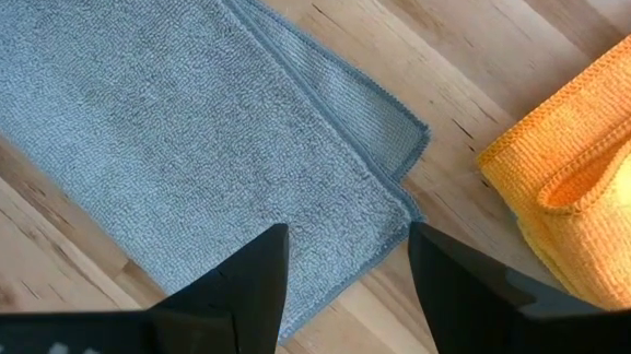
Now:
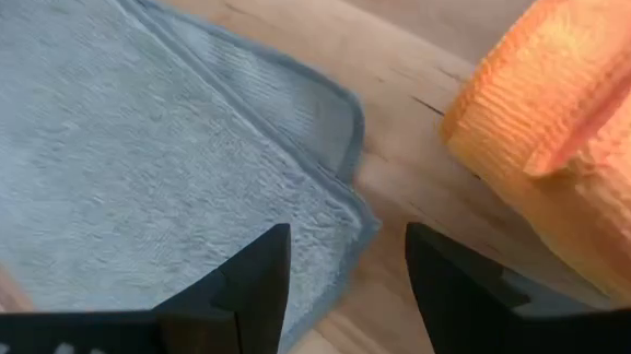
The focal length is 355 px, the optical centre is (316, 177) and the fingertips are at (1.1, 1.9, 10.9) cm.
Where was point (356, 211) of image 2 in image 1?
[406, 206]
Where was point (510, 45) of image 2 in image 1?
[538, 115]
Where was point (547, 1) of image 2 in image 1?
[565, 92]
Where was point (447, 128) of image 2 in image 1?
[486, 157]
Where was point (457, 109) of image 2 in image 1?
[496, 148]
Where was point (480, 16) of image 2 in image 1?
[511, 74]
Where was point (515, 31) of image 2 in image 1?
[543, 107]
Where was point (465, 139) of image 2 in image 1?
[497, 168]
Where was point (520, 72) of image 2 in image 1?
[540, 135]
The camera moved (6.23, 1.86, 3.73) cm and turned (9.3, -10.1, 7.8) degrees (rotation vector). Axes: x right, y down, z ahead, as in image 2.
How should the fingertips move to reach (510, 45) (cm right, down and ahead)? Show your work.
In image 1: (538, 115)
Lens distortion: small
With the camera's turn undone = (538, 115) rotated by (-9.3, 10.1, -7.8) degrees = (621, 131)
Parallax in x = 621 - 510 = 111 px
Pixels from centre = 621 - 316 = 305 px
Depth = (focal length · move right - pixels from centre · move ahead) / parallax = (355 · 6.23 - 305 · 3.73) / 111 = (2211.65 - 1137.65) / 111 = 1074 / 111 = 9.7 cm
Right of the camera = (x - centre x) · depth / focal length = (510 - 316) · 9.7 / 355 = 5.3 cm
Down from the camera = (y - centre y) · depth / focal length = (45 - 177) · 9.7 / 355 = -3.6 cm
From the fingertips = (right, down, depth) - fingertips = (5.3, -3.6, 9.7) - (1.1, 1.9, 10.9) = (4.2, -5.5, -1.2) cm
Between the fingers? no
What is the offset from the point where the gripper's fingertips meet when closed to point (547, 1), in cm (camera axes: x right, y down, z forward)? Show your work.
In image 1: (565, 92)
Lens distortion: small
With the camera's turn undone = (565, 92) rotated by (-9.3, 10.1, -7.8) degrees = (648, 102)
Parallax in x = 648 - 547 = 101 px
Pixels from centre = 648 - 316 = 332 px
Depth = (focal length · move right - pixels from centre · move ahead) / parallax = (355 · 6.23 - 332 · 3.73) / 101 = (2211.65 - 1238.36) / 101 = 973.29 / 101 = 9.6 cm
Right of the camera = (x - centre x) · depth / focal length = (547 - 316) · 9.6 / 355 = 6.2 cm
Down from the camera = (y - centre y) · depth / focal length = (1 - 177) · 9.6 / 355 = -4.8 cm
From the fingertips = (right, down, depth) - fingertips = (6.2, -4.8, 9.6) - (1.1, 1.9, 10.9) = (5.1, -6.7, -1.3) cm
Between the fingers? no
